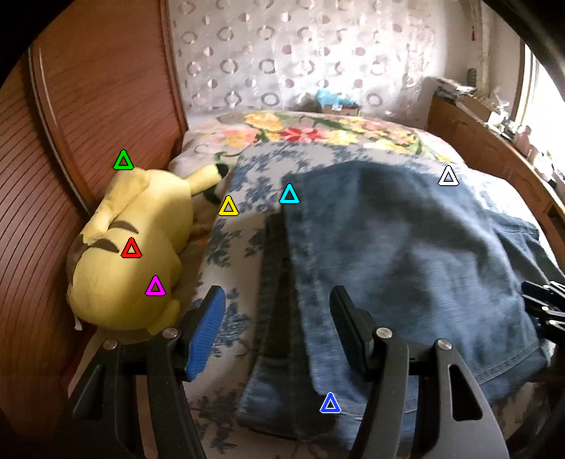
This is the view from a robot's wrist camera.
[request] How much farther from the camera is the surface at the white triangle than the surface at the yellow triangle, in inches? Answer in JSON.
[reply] {"value_in": 2.0}
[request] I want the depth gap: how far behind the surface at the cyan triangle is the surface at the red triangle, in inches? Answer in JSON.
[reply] {"value_in": 5.1}
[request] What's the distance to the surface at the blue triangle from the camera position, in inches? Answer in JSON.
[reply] {"value_in": 3.3}
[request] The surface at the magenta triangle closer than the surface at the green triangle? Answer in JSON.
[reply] {"value": true}
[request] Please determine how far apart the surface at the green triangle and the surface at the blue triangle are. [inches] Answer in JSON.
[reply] {"value_in": 29.7}
